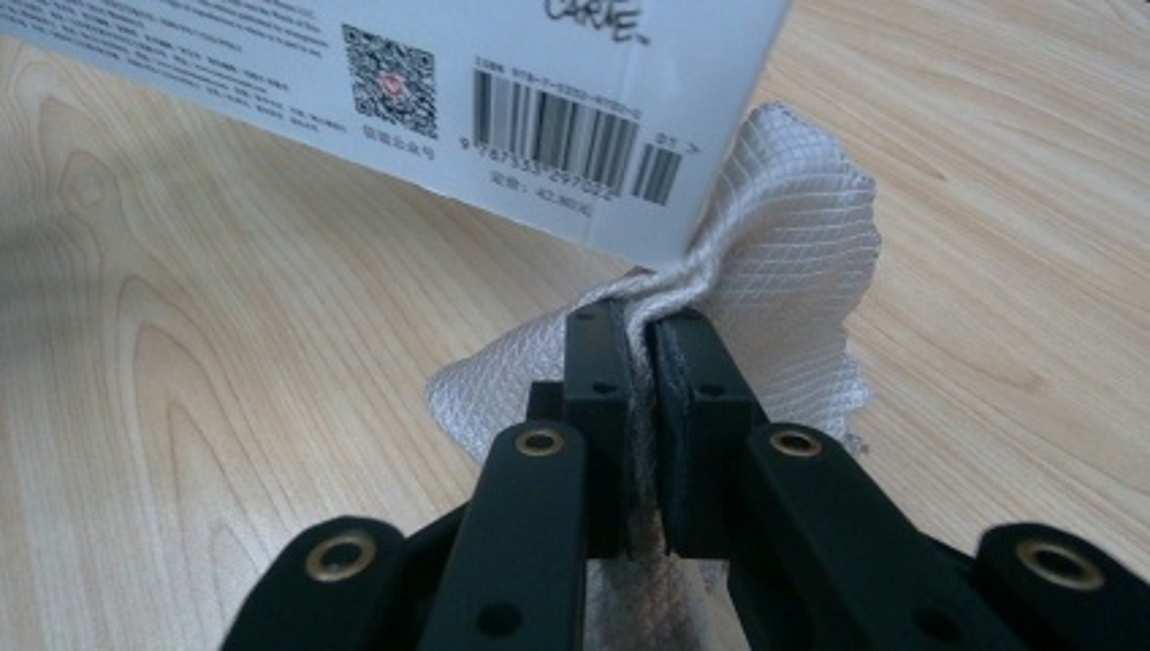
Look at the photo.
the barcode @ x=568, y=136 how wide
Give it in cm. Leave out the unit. 1.0
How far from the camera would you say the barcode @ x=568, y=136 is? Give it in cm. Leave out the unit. 8.7
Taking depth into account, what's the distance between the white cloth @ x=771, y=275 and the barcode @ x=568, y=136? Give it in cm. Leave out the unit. 5.3
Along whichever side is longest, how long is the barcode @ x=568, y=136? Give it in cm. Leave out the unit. 2.4
